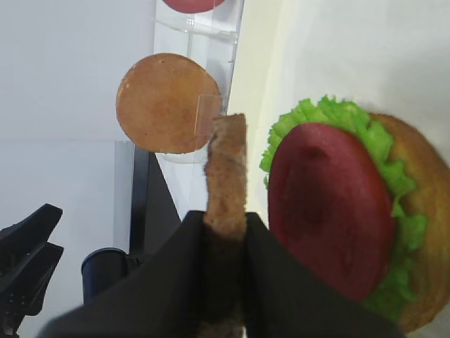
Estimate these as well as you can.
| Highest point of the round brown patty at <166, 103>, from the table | 9 centimeters. |
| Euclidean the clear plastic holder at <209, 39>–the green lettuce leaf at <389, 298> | 32 centimeters. |
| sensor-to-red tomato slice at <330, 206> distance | 14 centimeters. |
